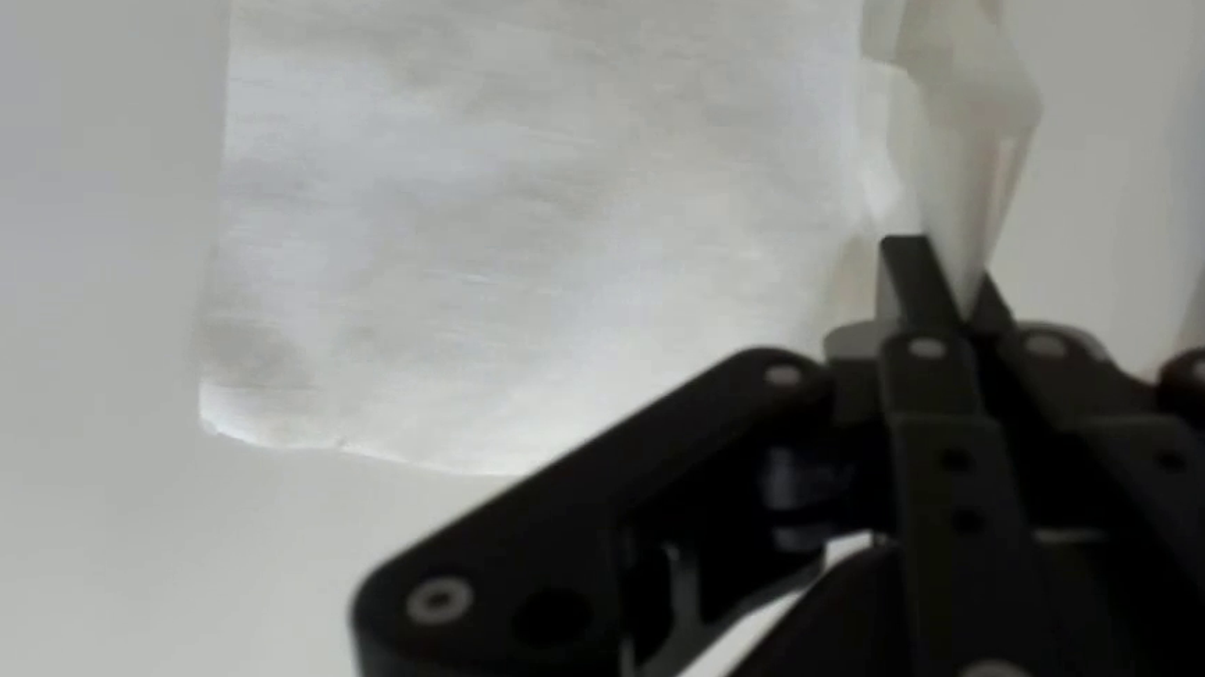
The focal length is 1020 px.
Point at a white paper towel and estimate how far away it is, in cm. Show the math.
Location: (571, 111)
Endpoints: (228, 92), (1005, 203)
Size in pixels = sqrt((1005 - 228)^2 + (203 - 92)^2) = 785 px
Physical size: about 13.2 cm
Depth = focal length * physical size / size in pixels = 1020 * 13.2 / 785 = 17.2 cm
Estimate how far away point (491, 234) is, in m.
0.20
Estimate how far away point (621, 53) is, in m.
0.19
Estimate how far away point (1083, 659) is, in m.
0.08
